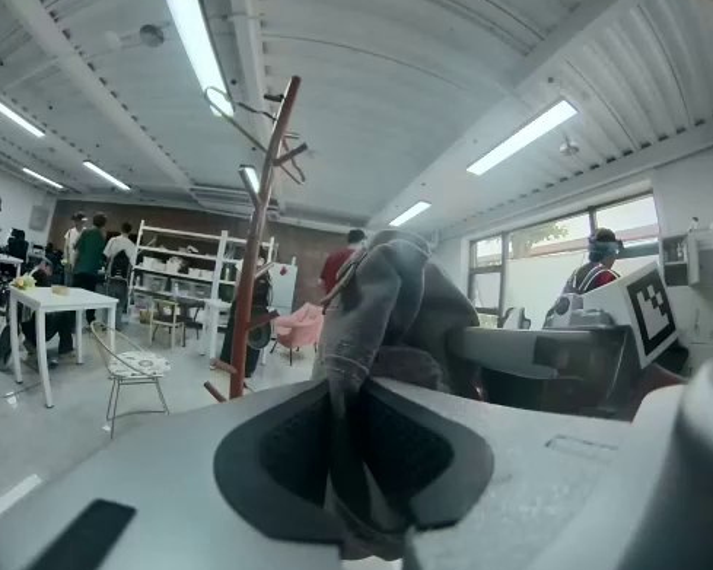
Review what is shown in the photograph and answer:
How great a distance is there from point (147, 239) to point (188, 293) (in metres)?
1.604

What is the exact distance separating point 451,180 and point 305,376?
3376 mm

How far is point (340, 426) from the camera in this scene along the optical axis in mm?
101

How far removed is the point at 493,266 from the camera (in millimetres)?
3895

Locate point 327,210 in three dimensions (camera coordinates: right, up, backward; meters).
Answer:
(-0.621, 1.585, -4.490)

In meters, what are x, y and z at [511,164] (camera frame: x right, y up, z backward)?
(1.969, 1.486, -2.212)

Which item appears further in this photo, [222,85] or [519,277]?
[519,277]

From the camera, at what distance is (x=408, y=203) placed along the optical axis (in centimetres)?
381.9

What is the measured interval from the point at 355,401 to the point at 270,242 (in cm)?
445.4

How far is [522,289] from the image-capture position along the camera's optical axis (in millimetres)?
3408

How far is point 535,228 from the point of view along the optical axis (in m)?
3.160

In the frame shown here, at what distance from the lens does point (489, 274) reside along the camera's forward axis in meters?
3.995

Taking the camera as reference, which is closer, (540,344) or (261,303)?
(540,344)

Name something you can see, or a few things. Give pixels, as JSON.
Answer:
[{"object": "cloth", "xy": [387, 330]}]

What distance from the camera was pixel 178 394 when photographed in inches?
61.97

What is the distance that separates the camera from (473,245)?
4.382 metres

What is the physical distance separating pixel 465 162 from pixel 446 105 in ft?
3.290

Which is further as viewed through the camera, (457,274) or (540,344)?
(457,274)
